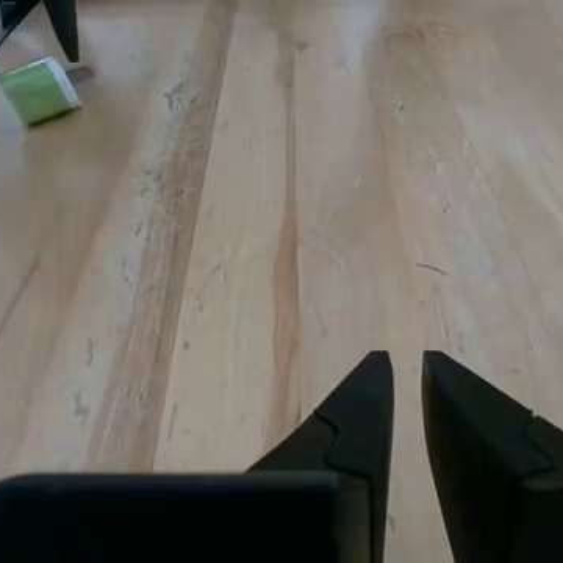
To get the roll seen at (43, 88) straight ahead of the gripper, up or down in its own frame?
up

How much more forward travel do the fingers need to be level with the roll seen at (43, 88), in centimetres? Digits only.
22.5

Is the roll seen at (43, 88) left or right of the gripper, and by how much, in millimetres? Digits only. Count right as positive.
-197

